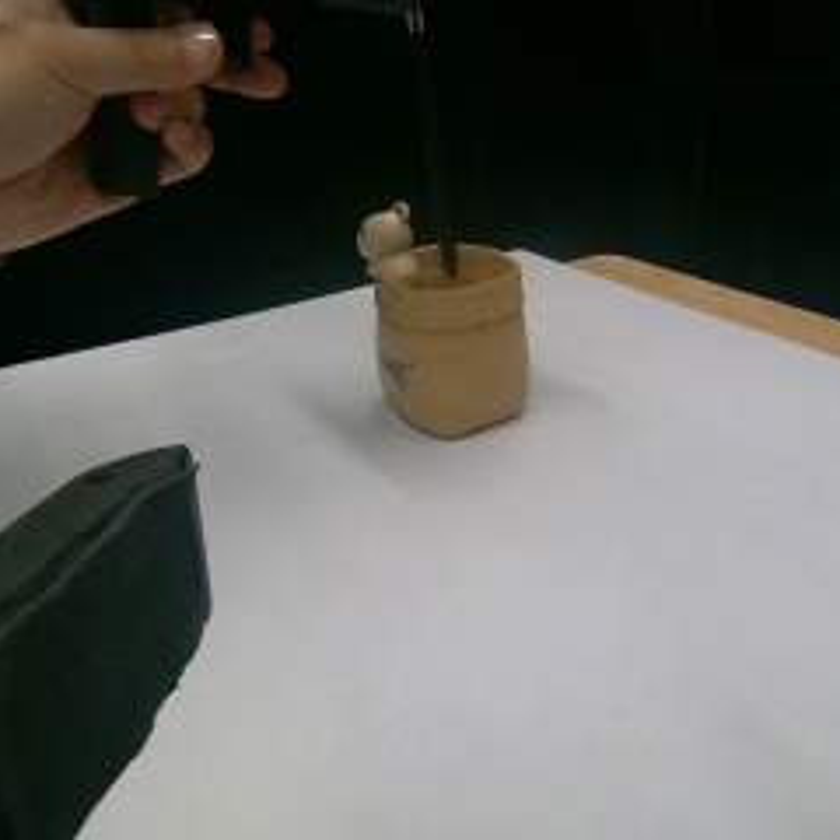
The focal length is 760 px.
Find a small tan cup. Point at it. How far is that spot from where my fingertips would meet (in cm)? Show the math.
Where the fingertips would meet: at (566, 464), depth: about 11.2 cm
Small tan cup: at (453, 334), depth: about 35.4 cm
Forward = object depth - fingertip depth = 35.4 - 11.2 = 24.2 cm
Right of the fingertips: about -3.3 cm
Down from the fingertips: about -4.6 cm
Straight-line distance = sqrt(forward^2 + right^2 + down^2) = sqrt(24.2^2 + (-3.3)^2 + (-4.6)^2) = 24.9 cm
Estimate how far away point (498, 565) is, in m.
0.291
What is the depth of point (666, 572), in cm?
28.3
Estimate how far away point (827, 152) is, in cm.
140.7
